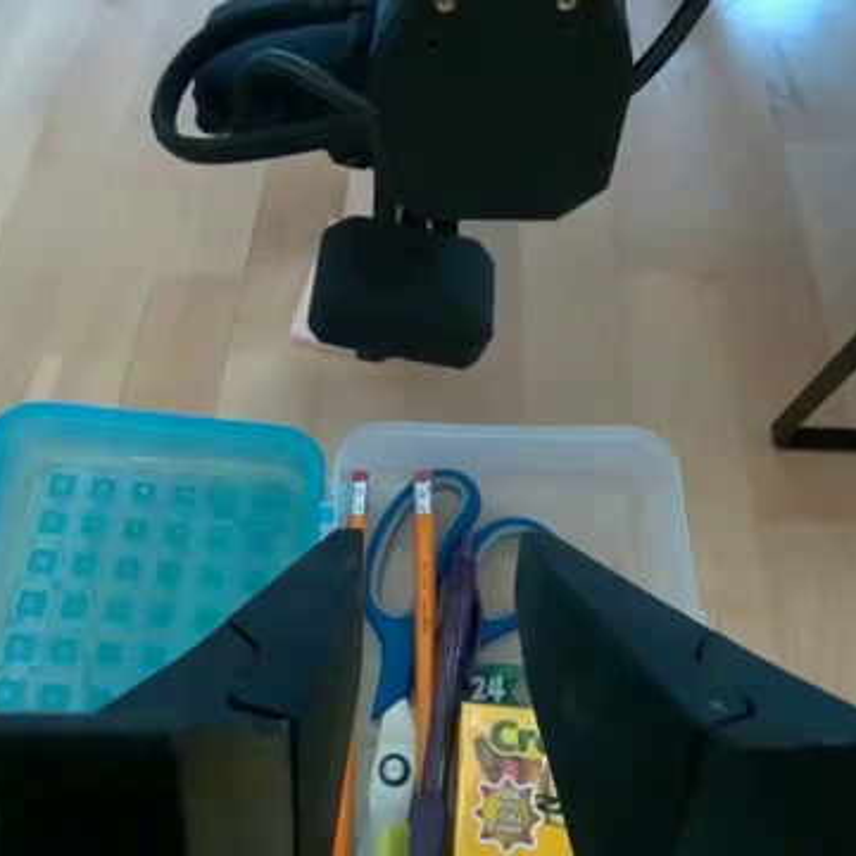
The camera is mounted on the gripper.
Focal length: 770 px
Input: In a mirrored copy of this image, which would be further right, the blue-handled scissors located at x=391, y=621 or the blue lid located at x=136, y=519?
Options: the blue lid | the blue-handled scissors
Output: the blue lid
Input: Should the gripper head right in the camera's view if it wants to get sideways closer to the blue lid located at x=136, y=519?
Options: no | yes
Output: no
